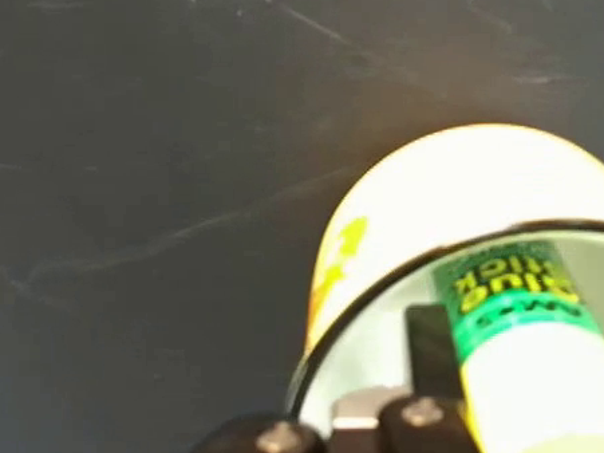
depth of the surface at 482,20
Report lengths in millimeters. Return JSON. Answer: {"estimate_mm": 233}
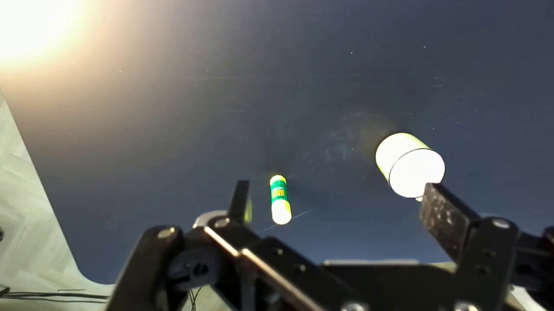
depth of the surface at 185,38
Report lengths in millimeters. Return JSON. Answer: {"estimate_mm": 498}
